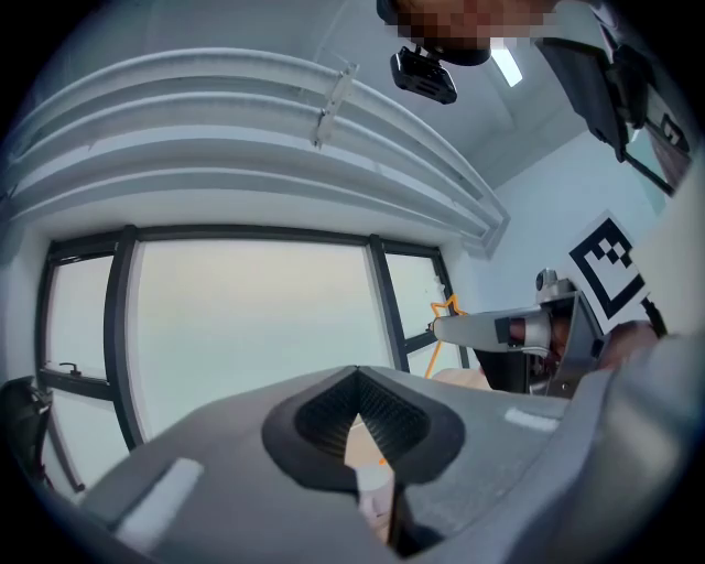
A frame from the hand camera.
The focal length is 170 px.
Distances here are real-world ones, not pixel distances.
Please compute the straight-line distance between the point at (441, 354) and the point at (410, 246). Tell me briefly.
About 1.02 meters, straight-line.
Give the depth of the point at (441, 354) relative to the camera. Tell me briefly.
Approximately 1.31 meters.
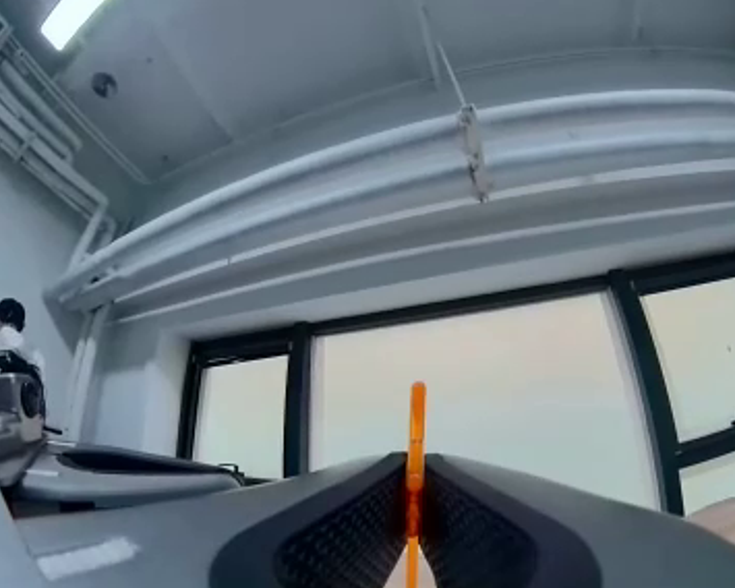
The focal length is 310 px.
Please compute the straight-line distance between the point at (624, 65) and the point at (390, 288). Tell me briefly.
About 2.00 meters, straight-line.
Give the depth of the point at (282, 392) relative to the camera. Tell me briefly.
Approximately 1.68 meters.
